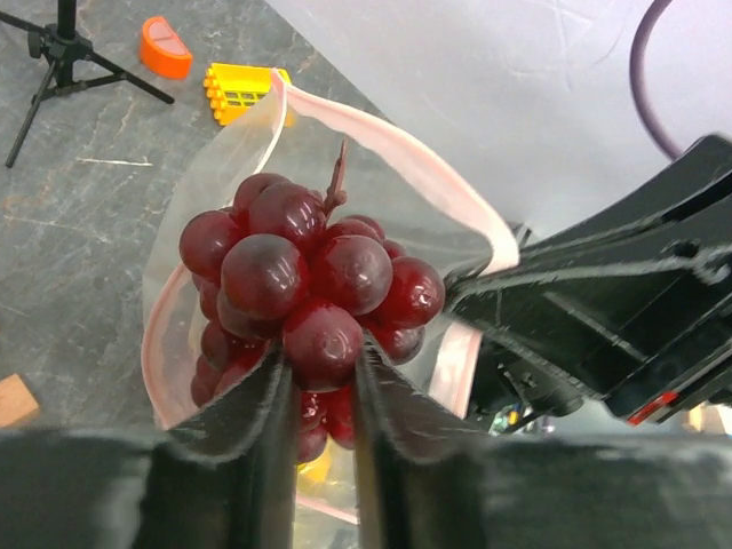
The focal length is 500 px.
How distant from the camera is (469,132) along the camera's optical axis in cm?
72.0

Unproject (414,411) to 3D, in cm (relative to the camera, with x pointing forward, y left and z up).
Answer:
(8.5, -0.8, -2.3)

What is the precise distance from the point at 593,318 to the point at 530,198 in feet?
1.905

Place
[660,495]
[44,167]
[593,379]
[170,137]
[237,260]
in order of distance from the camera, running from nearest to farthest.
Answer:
[660,495]
[237,260]
[593,379]
[44,167]
[170,137]

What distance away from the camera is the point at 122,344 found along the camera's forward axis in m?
0.402

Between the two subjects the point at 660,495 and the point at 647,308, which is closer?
the point at 660,495

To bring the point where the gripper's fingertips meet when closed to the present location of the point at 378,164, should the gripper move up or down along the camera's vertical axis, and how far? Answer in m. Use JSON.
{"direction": "up", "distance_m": 0.060}

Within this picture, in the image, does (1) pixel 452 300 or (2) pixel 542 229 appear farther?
(2) pixel 542 229

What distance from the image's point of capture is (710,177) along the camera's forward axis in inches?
7.26

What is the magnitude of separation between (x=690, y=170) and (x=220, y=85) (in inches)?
19.61

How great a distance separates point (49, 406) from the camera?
13.97 inches

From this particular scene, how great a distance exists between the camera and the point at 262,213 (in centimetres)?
13.9

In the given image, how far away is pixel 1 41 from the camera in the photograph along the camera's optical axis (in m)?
0.465

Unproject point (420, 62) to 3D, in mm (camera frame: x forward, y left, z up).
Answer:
(693, -74, 295)

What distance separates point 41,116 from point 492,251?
47.5cm

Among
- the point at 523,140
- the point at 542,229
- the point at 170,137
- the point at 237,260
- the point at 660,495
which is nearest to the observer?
the point at 660,495

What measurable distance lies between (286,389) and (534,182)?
0.679 meters

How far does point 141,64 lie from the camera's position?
54.2 centimetres

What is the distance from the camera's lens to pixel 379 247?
0.137 meters

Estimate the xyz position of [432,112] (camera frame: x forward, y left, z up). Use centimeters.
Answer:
(72.7, -9.6, 23.6)

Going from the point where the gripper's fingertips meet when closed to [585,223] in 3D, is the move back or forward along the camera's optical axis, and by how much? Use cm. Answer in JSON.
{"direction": "forward", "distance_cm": 4.3}

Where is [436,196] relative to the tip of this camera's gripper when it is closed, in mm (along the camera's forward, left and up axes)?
(36, -38, 48)

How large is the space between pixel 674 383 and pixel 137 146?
494 millimetres

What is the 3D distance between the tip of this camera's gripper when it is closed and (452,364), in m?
0.063

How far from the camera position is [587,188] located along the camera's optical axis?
687 mm

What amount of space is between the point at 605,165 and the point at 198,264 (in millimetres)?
645

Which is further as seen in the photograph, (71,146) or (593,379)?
(71,146)
